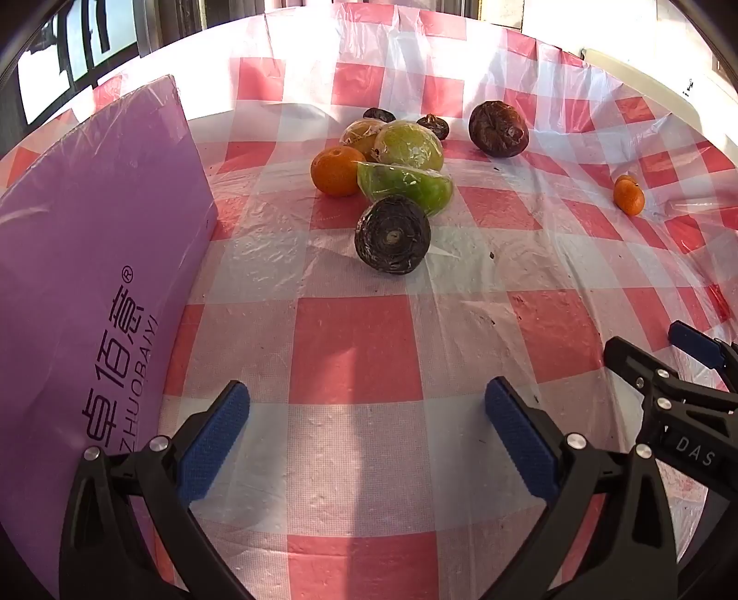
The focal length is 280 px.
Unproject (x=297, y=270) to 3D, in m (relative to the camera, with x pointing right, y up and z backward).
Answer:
(-0.039, 0.019, -0.156)

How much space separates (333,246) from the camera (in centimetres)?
16.7

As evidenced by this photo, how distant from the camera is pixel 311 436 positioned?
0.340 ft

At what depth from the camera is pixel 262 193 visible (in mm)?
208

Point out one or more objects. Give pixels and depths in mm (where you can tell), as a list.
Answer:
- dark wrinkled fruit [393,234]: 140 mm
- orange [336,171]: 178 mm
- wrapped green whole fruit [408,147]: 190 mm
- purple box [92,286]

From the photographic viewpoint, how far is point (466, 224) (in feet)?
0.593

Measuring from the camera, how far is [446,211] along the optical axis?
18.9 cm

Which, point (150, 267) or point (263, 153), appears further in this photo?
point (263, 153)

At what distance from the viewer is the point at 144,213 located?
93 mm

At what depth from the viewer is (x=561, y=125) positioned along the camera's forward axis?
0.913 ft

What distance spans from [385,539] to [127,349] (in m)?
0.122

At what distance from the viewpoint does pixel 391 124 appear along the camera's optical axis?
0.649 ft

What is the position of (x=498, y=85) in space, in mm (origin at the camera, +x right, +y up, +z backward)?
(168, 279, -255)

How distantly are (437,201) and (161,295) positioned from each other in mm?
158

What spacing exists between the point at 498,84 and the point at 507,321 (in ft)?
1.073

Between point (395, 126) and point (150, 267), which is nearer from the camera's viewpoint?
point (150, 267)

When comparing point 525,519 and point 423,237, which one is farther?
point 423,237

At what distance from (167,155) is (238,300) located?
92mm
